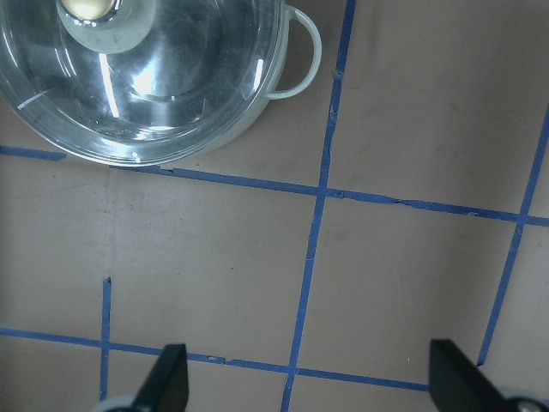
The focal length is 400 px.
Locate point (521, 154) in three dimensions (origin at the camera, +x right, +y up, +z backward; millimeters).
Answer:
(277, 58, -450)

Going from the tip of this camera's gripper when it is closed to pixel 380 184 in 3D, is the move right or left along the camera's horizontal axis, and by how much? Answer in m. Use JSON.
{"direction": "right", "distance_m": 0.109}

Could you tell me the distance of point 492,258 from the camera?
1.570 feet

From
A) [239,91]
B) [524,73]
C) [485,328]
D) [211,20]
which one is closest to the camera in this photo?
[239,91]

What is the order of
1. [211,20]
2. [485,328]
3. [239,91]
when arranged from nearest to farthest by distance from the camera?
[239,91] → [211,20] → [485,328]

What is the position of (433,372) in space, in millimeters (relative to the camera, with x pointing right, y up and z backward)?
(56, -59, -141)

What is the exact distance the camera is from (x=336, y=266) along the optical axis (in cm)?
48.7

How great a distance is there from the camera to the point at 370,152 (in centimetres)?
45.5

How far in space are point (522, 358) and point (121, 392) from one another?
1.730 ft

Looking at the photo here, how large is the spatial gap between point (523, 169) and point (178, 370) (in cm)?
45.9

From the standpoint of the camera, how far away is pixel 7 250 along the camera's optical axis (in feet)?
1.63

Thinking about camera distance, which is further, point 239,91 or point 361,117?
point 361,117

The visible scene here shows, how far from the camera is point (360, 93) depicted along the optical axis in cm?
44.0

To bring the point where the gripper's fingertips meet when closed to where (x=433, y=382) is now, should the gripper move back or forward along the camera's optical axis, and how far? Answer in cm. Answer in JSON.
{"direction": "back", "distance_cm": 1.9}

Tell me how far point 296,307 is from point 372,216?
148 millimetres

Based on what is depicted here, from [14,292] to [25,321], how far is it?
4.2 centimetres

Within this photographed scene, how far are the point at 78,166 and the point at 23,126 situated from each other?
76 millimetres

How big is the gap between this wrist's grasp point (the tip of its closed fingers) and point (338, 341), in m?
0.37

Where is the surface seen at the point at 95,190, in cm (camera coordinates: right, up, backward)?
(-21.5, 1.9, -47.5)

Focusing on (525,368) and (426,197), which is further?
(525,368)

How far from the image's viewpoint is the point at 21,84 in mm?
325

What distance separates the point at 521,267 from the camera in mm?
480

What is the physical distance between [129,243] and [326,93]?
0.29m

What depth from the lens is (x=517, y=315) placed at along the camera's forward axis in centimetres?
49.4

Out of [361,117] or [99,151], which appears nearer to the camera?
[99,151]

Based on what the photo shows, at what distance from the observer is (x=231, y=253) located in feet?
1.60

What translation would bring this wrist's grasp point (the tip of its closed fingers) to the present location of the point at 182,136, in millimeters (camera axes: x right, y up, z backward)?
(-90, 116, -174)
